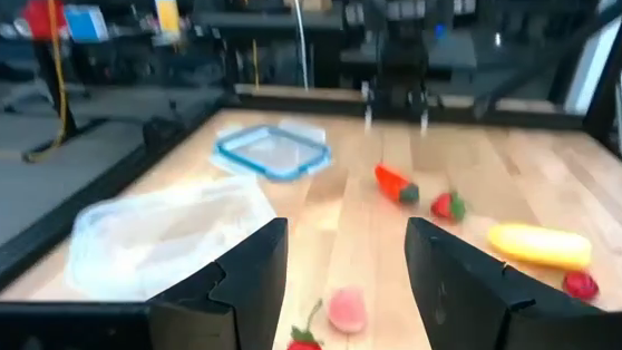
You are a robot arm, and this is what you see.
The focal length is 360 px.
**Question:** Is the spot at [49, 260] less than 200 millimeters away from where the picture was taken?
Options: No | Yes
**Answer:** No

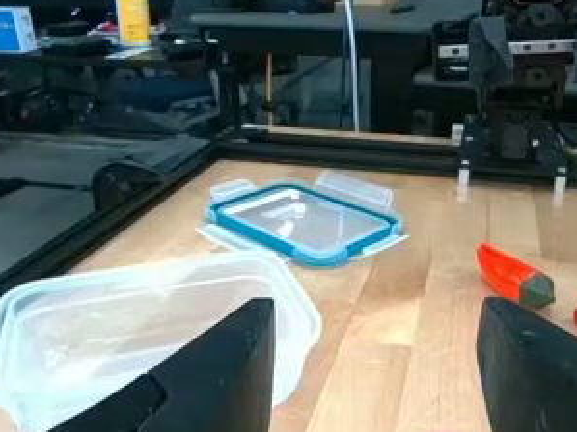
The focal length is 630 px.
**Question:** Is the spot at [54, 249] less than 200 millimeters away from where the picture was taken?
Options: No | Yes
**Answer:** No

